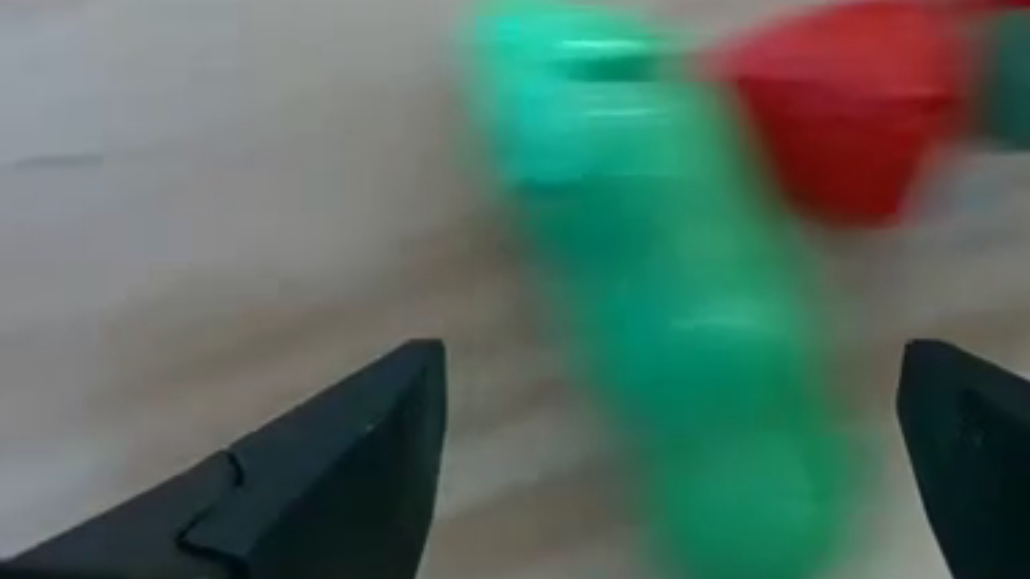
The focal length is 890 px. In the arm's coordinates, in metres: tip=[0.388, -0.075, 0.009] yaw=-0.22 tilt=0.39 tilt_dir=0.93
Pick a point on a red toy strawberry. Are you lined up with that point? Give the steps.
Red toy strawberry: at (845, 77)
Going straight down, the gripper lands at: (695, 387)
Offset right in the image: about 0.018 m
Offset up in the image: about 0.038 m
Image right, in the arm's axes = (cos(yaw), sin(yaw)) = (cos(-0.22), sin(-0.22)) = (0.976, -0.218)
Image up, in the arm's axes = (-sin(yaw), cos(yaw)) = (0.218, 0.976)
Move = offset right * image right + offset up * image up = 0.018 * (0.976, -0.218) + 0.038 * (0.218, 0.976) = (0.026, 0.033) m
Target = tip + move = (0.388, -0.075) + (0.026, 0.033) = (0.414, -0.042) m
Length of the move = sqrt(0.026^2 + 0.033^2) = 0.042 m
Lined up (within 0.02 m)? 0.042 >= 0.02, so no
